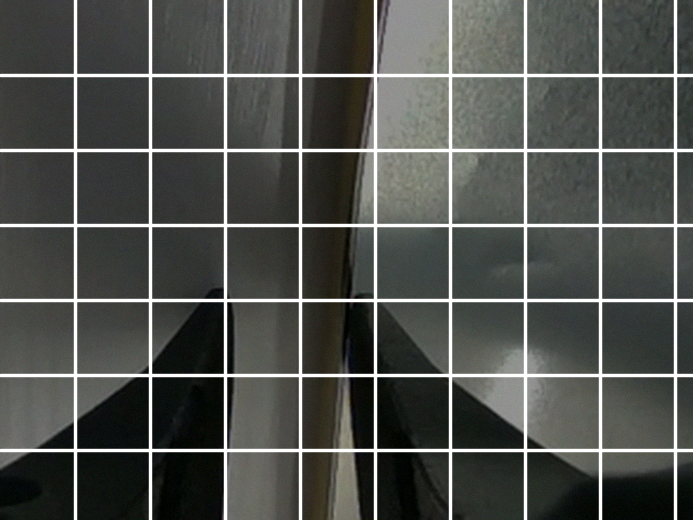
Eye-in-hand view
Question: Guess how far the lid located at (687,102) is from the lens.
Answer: about 167 mm

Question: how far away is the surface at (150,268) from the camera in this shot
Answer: about 141 mm

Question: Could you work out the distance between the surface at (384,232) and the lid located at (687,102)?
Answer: about 61 mm

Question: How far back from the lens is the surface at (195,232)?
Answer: about 141 mm

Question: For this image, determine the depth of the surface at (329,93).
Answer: about 137 mm

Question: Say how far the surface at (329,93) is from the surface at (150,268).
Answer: about 38 mm

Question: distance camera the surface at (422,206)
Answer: about 156 mm

